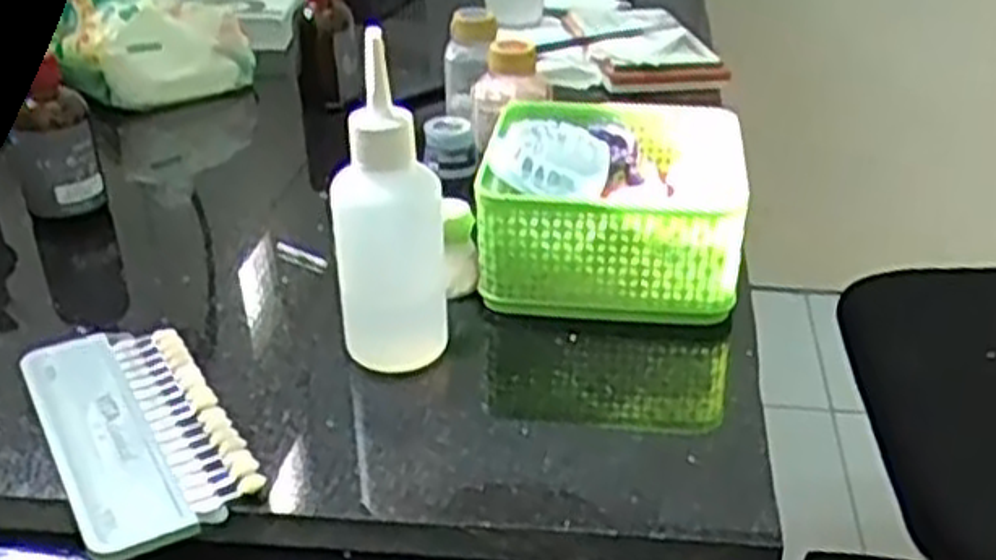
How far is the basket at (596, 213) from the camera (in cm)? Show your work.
Endpoints: (474, 210), (748, 210)
Real span ≈ 14.5 cm
Span in the image = 748 − 474 = 274 px
Focal length ≈ 1070 px
Depth = focal length × real span ÷ span in the image = 1070 × 14.5 ÷ 274 = 56.6 cm
